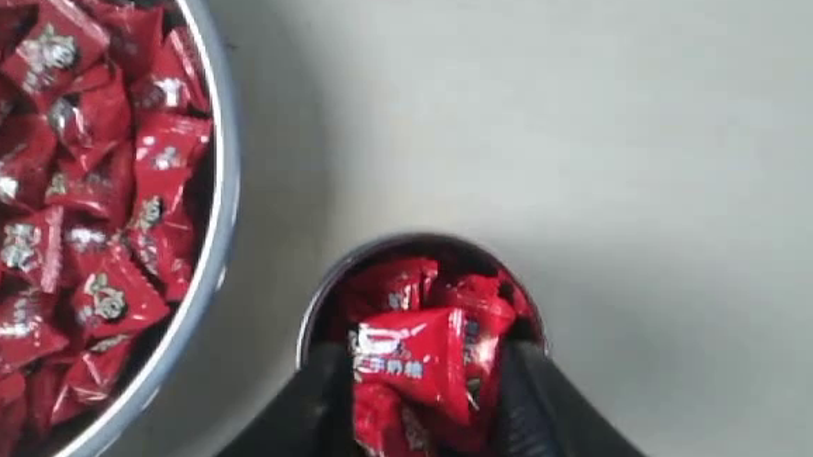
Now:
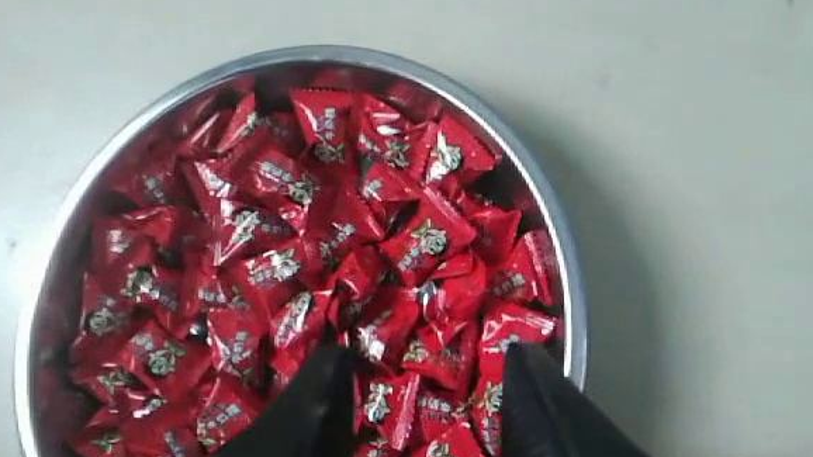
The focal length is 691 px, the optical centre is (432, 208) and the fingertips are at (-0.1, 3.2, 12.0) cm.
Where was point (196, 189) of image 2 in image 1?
out of view
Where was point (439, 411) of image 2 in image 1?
[92, 242]
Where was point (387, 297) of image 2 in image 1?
[17, 128]
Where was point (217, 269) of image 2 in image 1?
out of view
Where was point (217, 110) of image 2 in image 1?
out of view
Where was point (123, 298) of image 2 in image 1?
out of view
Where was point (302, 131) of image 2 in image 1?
out of view
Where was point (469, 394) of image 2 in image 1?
[127, 220]
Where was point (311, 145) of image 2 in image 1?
out of view
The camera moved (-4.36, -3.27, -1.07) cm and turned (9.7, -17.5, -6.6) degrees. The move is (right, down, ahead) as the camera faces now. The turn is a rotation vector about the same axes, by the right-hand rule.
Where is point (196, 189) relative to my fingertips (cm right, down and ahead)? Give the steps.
Same point in image 1: out of view, so can't triangulate
Estimated depth ≈ 30.4 cm
Right of the camera = (x - centre x) * depth / focal length = (196 - 432) * 30.4 / 691 = -10.4 cm
Down from the camera = (y - centre y) * depth / focal length = (189 - 208) * 30.4 / 691 = -0.8 cm
Offset = (right, down, depth) - fingertips = (-10.4, -0.8, 30.4) - (-0.1, 3.2, 12.0) = (-10.3, -4.0, 18.4) cm
Is that point where the fingertips would close? no
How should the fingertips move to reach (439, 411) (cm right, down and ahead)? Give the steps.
Same point in image 1: (92, 242)
Lens distortion: small
With the camera's turn undone = (92, 242) rotated by (-9.7, 17.5, 6.6) degrees = (315, 328)
Shift in x = 315 - 439 = -124 px
Pixels from centre = 315 - 432 = -117 px
Depth = (focal length * move right - pixels from centre * move ahead) / shift = (691 * (-4.36) - (-117) * (-1.07)) / (-124) = (-3012.76 - 125.19) / (-124) = -3137.95 / (-124) = 25.3 cm
Right of the camera = (x - centre x) * depth / focal length = (439 - 432) * 25.3 / 691 = 0.3 cm
Down from the camera = (y - centre y) * depth / focal length = (411 - 208) * 25.3 / 691 = 7.4 cm
Offset = (right, down, depth) - fingertips = (0.3, 7.4, 25.3) - (-0.1, 3.2, 12.0) = (0.4, 4.2, 13.3) cm
Is that point where the fingertips would close? no
